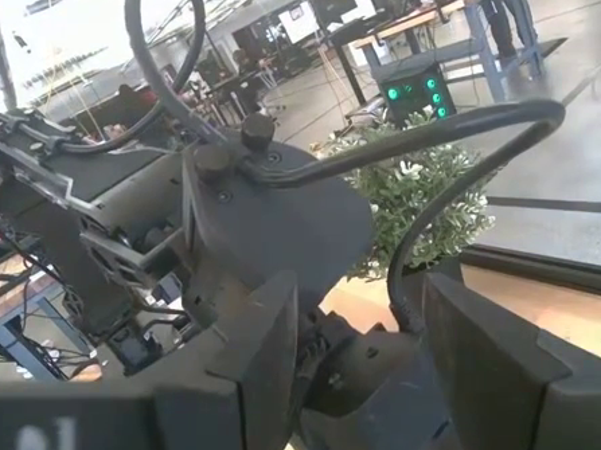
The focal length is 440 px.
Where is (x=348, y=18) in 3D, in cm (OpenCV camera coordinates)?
(43.1, -183.1, 380.1)

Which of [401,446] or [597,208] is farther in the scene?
[597,208]

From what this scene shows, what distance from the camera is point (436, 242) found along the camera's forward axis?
1.220 feet

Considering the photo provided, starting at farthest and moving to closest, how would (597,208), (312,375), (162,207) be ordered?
(597,208) > (162,207) > (312,375)

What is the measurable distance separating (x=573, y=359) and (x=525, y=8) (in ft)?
13.187

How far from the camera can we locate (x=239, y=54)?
4.386 meters

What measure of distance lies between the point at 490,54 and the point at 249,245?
11.841 ft

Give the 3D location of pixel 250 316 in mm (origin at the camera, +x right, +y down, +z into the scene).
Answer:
(-9, 16, 79)

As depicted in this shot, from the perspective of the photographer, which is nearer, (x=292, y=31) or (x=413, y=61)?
(x=413, y=61)

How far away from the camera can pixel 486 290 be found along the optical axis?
46.5 cm

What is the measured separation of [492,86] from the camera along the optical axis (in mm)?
3284

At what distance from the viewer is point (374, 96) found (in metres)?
3.938

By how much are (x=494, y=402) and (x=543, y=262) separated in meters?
0.422

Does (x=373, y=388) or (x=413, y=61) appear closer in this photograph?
(x=373, y=388)

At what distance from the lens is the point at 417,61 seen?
361.6 cm

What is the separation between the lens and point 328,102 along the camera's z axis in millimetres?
4367

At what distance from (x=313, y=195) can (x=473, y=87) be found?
3.733 m

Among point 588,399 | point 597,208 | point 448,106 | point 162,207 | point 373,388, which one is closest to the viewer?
point 588,399

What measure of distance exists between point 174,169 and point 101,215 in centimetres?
4.8

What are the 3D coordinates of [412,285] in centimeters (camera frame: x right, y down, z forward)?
(11.3, 6.1, 43.5)

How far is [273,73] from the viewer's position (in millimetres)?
4403

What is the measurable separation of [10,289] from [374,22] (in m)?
3.318

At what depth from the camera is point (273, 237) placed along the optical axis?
0.169 metres
